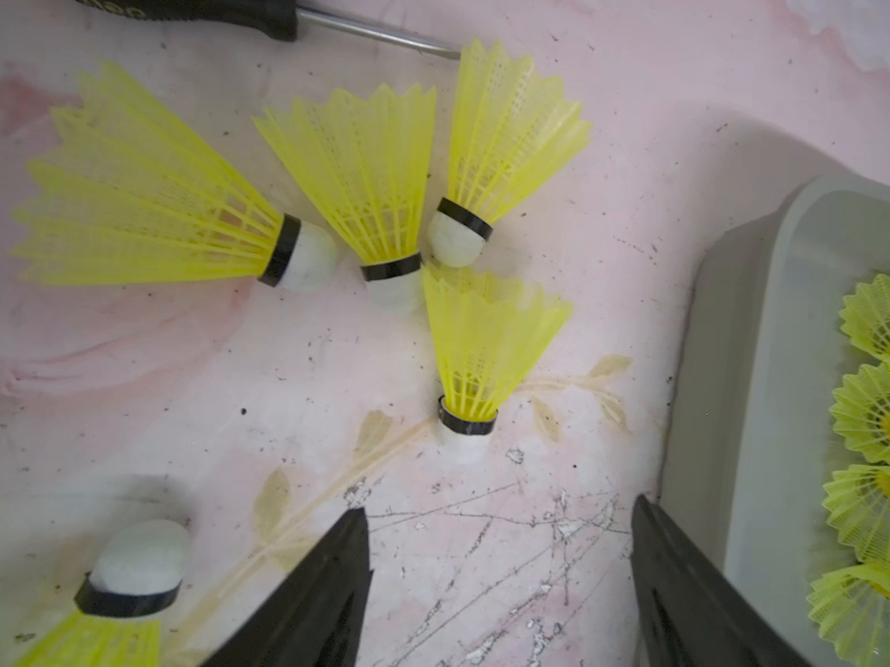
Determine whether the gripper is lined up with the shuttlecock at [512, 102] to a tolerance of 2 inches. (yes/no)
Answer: No.
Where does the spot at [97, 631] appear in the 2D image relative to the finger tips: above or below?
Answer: Below.
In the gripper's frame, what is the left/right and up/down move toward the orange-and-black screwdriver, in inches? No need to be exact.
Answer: 4 to the left / 5 up
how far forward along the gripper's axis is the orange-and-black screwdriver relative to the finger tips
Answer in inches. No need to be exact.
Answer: 5
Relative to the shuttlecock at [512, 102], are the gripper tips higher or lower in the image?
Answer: Lower.
